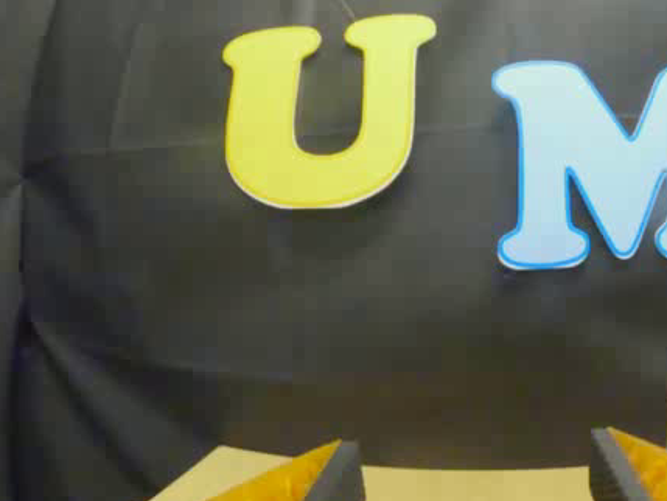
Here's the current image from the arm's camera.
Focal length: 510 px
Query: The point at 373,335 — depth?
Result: 761 mm
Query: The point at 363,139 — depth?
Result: 756 mm
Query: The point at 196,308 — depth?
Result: 846 mm
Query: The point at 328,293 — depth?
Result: 778 mm
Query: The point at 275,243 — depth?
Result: 801 mm
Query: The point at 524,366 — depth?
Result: 699 mm
